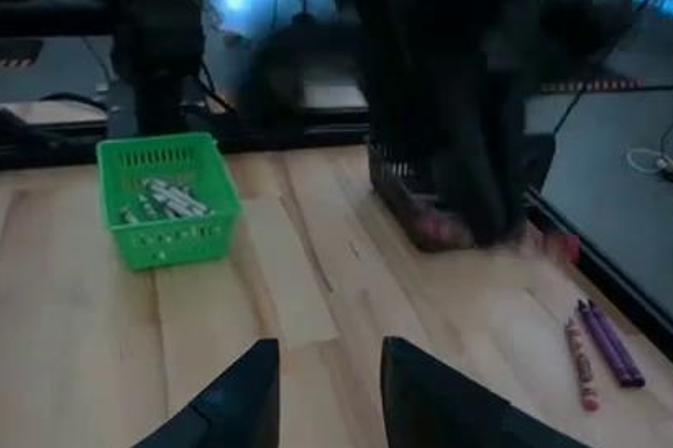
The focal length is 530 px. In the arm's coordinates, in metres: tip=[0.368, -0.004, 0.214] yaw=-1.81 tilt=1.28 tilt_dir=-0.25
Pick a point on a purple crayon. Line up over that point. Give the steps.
Purple crayon: at (593, 307)
Spot straight below the gripper: below the picture
Offset right in the picture: about 0.265 m
Offset up in the picture: about 0.266 m
Picture right, in the arm's axes = (cos(yaw), sin(yaw)) = (cos(-1.81), sin(-1.81)) = (-0.237, -0.972)
Picture up, in the arm's axes = (-sin(yaw), cos(yaw)) = (0.972, -0.237)
Move = offset right * picture right + offset up * picture up = 0.265 * (-0.237, -0.972) + 0.266 * (0.972, -0.237) = (0.196, -0.321) m
Goal = tip + move = (0.368, -0.004) + (0.196, -0.321) = (0.564, -0.325) m
Distance to move = sqrt(0.196^2 + (-0.321)^2) = 0.376 m
Lined up before the move (within 0.02 m)? 0.376 >= 0.02, so no
